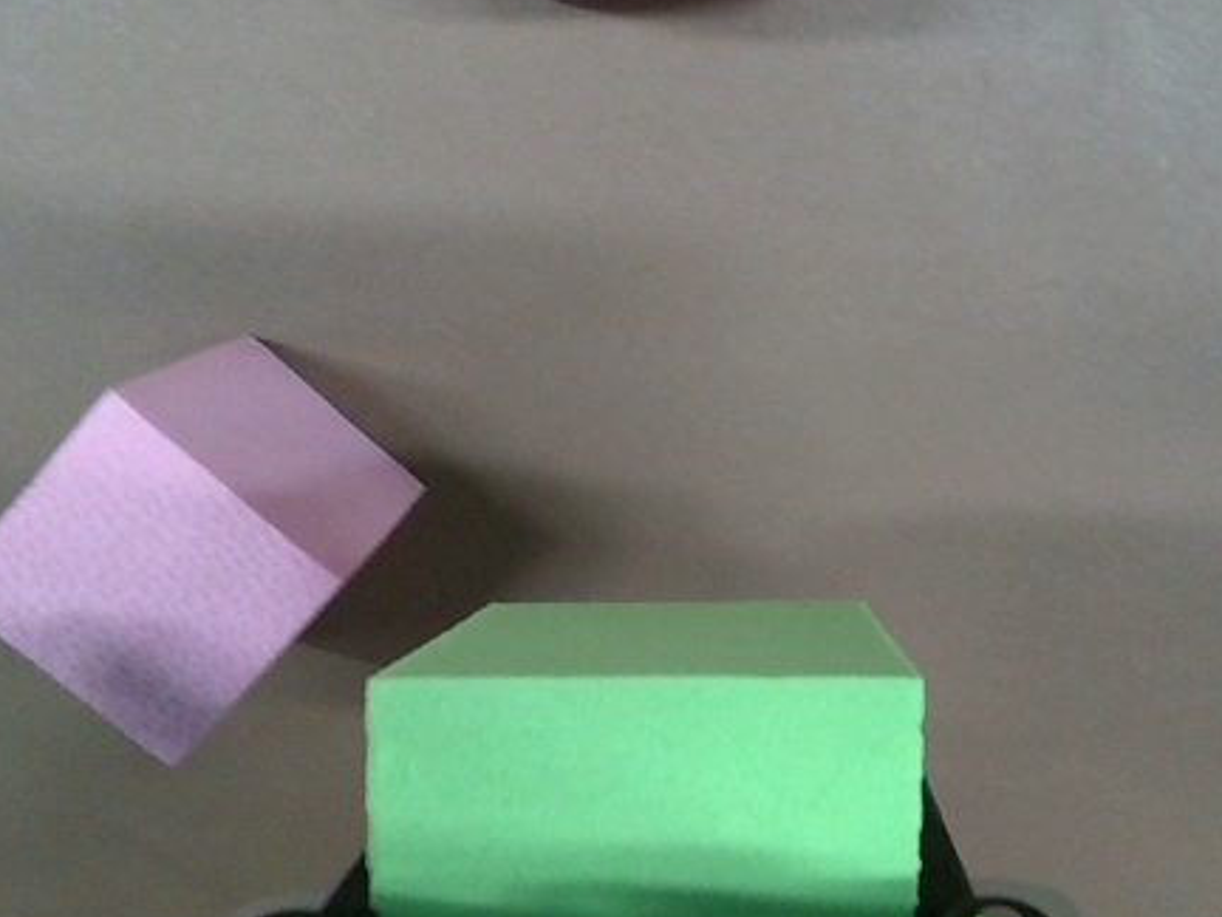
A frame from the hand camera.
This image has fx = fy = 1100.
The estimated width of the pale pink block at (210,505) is 55 mm.
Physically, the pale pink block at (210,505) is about 86 mm in length.
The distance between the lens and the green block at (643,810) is 112 mm.
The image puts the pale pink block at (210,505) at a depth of 204 mm.
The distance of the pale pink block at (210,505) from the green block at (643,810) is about 131 mm.
